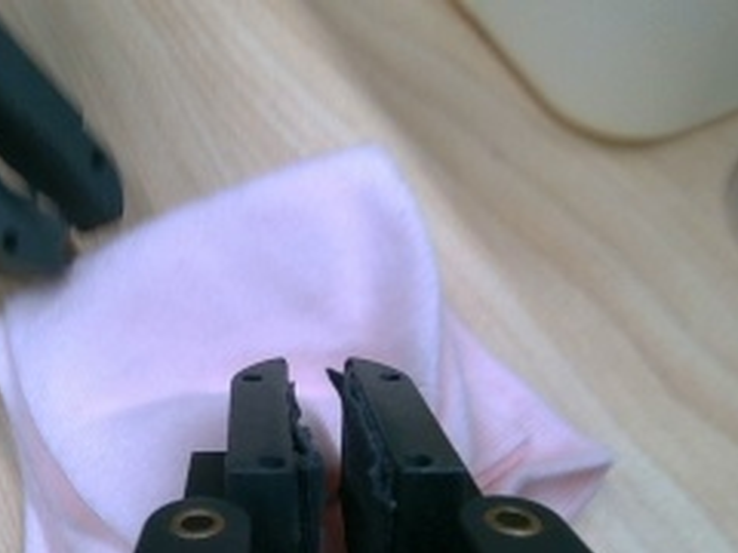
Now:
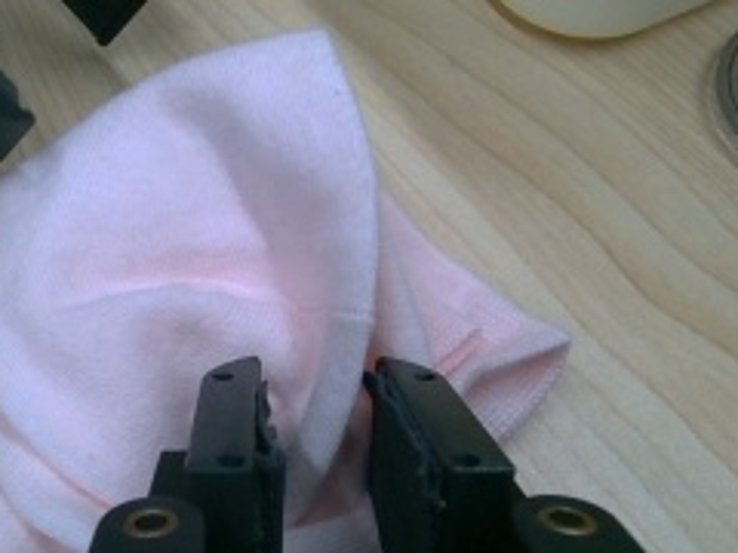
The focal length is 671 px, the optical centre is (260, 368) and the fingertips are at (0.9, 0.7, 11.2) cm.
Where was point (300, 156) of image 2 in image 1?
[366, 257]
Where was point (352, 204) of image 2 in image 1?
[417, 301]
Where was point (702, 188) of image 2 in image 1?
[727, 291]
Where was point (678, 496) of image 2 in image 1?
out of view
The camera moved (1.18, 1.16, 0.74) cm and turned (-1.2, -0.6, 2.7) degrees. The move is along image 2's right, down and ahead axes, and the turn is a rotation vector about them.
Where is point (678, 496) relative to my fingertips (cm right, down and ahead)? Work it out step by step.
Same point in image 1: out of view, so can't triangulate
Estimated depth ≈ 11.7 cm
Right of the camera = (x - centre x) * depth / focal length = (678 - 260) * 11.7 / 671 = 7.3 cm
Down from the camera = (y - centre y) * depth / focal length = (496 - 368) * 11.7 / 671 = 2.2 cm
Offset = (right, down, depth) - fingertips = (7.3, 2.2, 11.7) - (0.9, 0.7, 11.2) = (6.4, 1.5, 0.5) cm
Between the fingers? no
